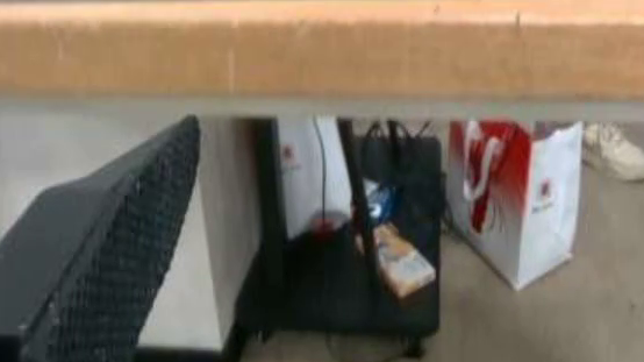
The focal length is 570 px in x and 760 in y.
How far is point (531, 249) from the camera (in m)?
1.348
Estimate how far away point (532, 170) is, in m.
1.271
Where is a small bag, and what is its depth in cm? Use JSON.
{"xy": [514, 179], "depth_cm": 131.2}
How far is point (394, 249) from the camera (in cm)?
132.1
